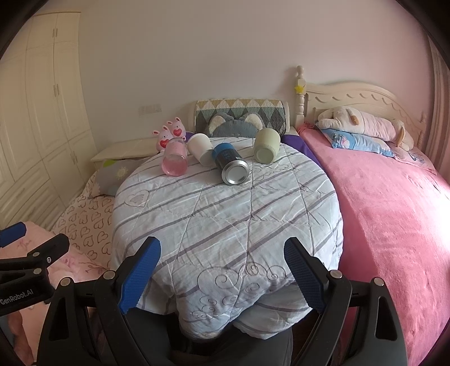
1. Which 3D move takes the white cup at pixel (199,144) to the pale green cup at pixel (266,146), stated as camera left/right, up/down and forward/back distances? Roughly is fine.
right 179mm, down 15mm, back 37mm
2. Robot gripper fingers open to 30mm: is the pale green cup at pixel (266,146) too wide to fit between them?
yes
